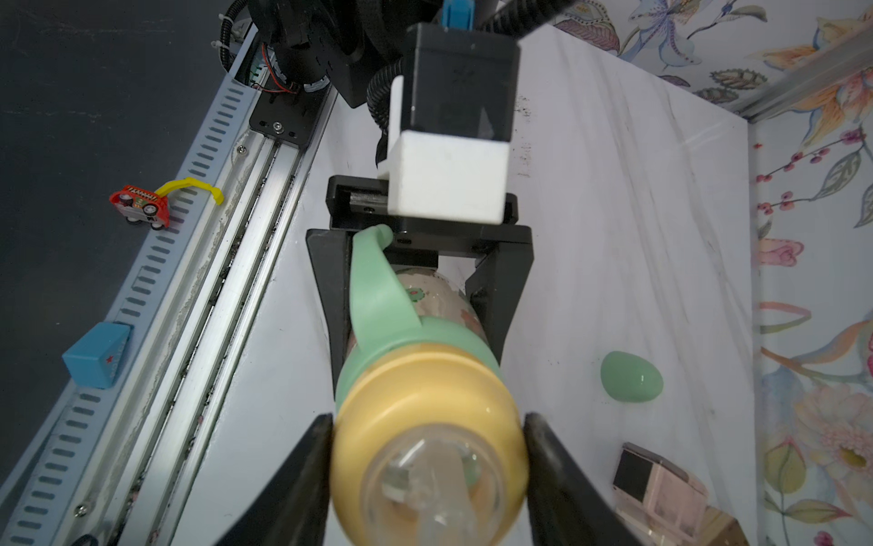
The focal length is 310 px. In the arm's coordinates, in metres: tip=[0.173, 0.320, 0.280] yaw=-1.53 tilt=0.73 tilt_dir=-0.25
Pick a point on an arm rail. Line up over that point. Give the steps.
Arm rail: at (264, 198)
Where the gripper would land: (428, 436)
Error right in the image ≈ -0.131 m
Error up in the image ≈ 0.177 m
Image right, in the arm's axes = (cos(yaw), sin(yaw)) = (cos(-1.53), sin(-1.53)) = (0.041, -0.999)
Image up, in the arm's axes = (-sin(yaw), cos(yaw)) = (0.999, 0.041)
Move = error right × image right + error up × image up = -0.131 × (0.041, -0.999) + 0.177 × (0.999, 0.041) = (0.171, 0.138) m
Target = tip + move = (0.173, 0.320) + (0.171, 0.138) = (0.344, 0.458) m
Length of the move = √(0.171² + 0.138²) = 0.220 m
Lined up before the move (within 0.02 m)? 0.220 ≥ 0.02, so no
